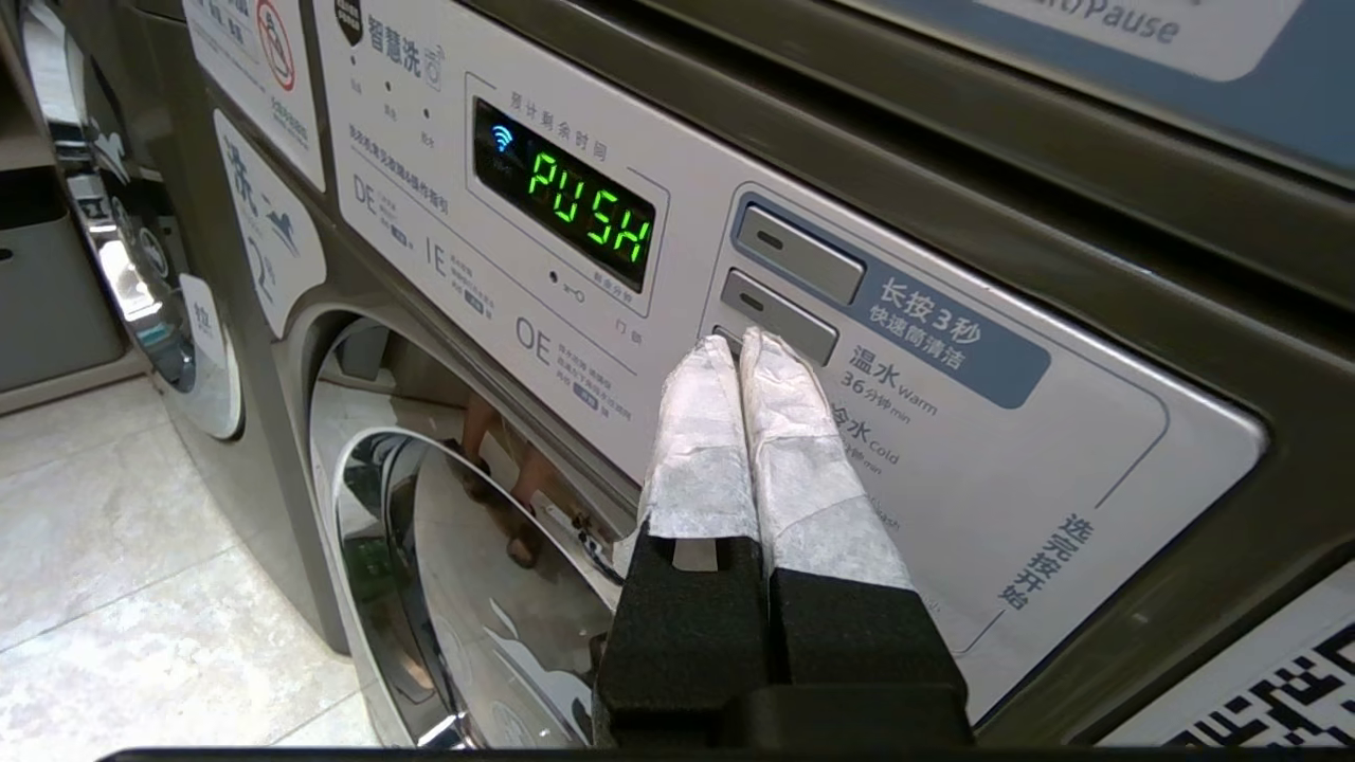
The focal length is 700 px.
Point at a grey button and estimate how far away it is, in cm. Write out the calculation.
Location: (777, 314)
Edge pixels: (724, 285), (833, 351)
Span in pixels = √((833 - 724)² + (351 - 285)²) = 127 px
Actual span ≈ 2.7 cm
Depth = focal length · actual span / span in pixels = 700 · 2.7 / 127 = 14.9 cm
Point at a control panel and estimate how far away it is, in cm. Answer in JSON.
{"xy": [846, 349], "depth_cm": 14.3}
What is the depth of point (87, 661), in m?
1.082
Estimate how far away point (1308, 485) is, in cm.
10.4
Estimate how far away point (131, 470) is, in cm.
140.0
